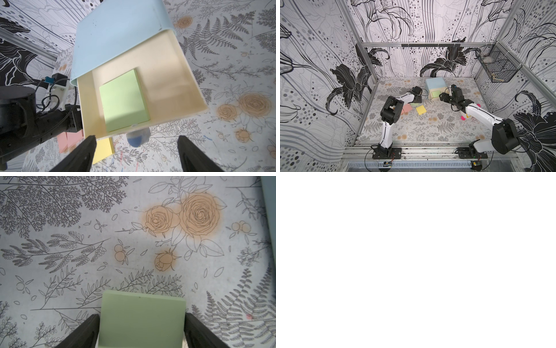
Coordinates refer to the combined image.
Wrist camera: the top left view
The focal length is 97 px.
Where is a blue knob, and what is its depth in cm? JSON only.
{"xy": [138, 138], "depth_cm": 11.6}
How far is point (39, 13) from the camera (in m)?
0.407
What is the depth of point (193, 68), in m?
0.231
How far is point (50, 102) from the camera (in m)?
0.240
